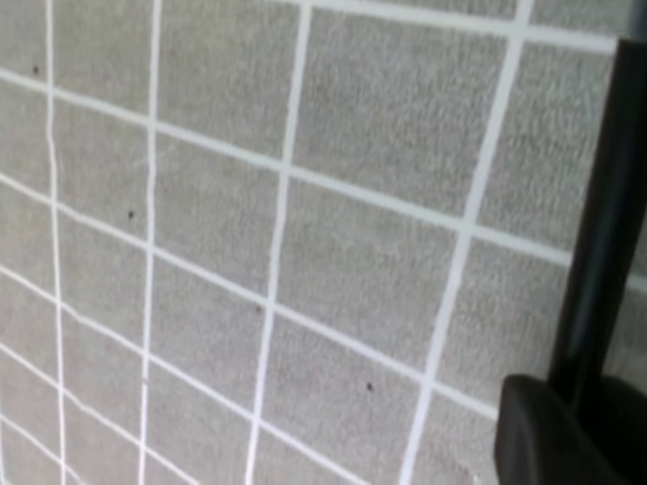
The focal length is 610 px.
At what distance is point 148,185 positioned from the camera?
176 mm

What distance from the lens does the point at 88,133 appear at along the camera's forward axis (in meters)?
0.18

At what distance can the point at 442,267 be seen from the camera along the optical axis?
5.10 inches

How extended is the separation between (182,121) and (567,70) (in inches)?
3.76

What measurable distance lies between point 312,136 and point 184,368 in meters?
0.09

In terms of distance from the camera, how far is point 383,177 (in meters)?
0.13

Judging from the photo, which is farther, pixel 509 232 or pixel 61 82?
pixel 61 82

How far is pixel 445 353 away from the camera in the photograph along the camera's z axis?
0.14 m

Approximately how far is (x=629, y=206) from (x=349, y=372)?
82mm

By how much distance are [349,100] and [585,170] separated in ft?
0.16

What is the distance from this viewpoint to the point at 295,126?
0.14m

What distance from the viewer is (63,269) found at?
212 mm

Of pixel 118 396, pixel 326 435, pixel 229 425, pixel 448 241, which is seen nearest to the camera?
pixel 448 241

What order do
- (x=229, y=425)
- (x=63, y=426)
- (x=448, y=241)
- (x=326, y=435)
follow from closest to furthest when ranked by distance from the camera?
1. (x=448, y=241)
2. (x=326, y=435)
3. (x=229, y=425)
4. (x=63, y=426)

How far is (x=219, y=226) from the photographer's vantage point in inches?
6.45

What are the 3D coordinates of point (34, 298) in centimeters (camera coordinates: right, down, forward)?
(-10.3, 1.4, 22.9)

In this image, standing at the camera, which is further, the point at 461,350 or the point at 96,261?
the point at 96,261

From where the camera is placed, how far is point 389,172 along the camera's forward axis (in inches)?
5.15

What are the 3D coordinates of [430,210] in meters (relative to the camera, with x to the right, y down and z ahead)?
(0.024, -0.010, 0.128)

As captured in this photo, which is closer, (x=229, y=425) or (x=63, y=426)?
(x=229, y=425)

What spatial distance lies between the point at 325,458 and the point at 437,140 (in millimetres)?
89

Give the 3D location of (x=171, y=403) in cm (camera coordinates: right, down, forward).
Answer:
(-4.5, 4.6, 19.7)

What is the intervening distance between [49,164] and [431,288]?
135 millimetres
